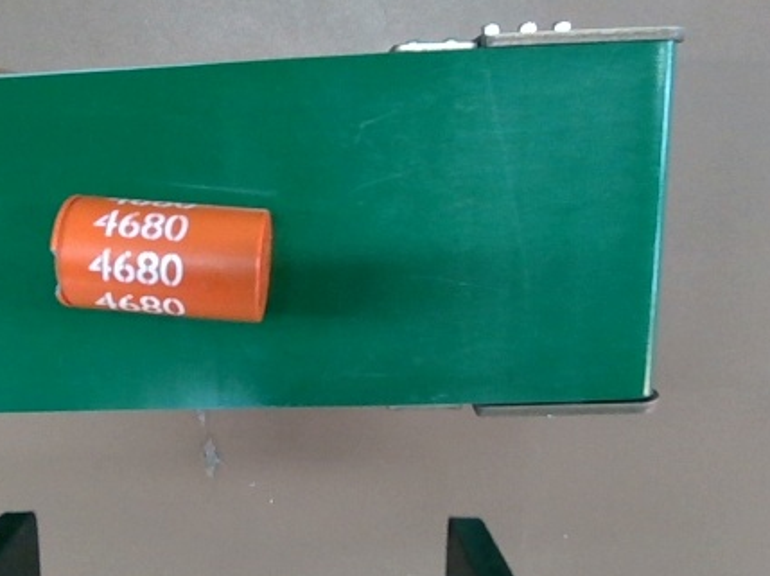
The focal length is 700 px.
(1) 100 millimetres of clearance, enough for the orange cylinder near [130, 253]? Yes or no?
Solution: yes
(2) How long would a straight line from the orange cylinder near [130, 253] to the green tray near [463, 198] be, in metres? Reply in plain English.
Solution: Measured in 3D, the distance from the orange cylinder near [130, 253] to the green tray near [463, 198] is 0.136 metres.
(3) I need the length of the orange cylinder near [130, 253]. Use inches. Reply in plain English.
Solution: Tip to tip, the orange cylinder near [130, 253] measures about 3.3 inches.
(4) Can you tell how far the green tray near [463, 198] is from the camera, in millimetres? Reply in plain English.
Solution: The z-distance from the camera to the green tray near [463, 198] is 286 millimetres.
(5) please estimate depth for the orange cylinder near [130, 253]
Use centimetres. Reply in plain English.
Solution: From the viewpoint of this photo, the orange cylinder near [130, 253] is 25.5 centimetres away.
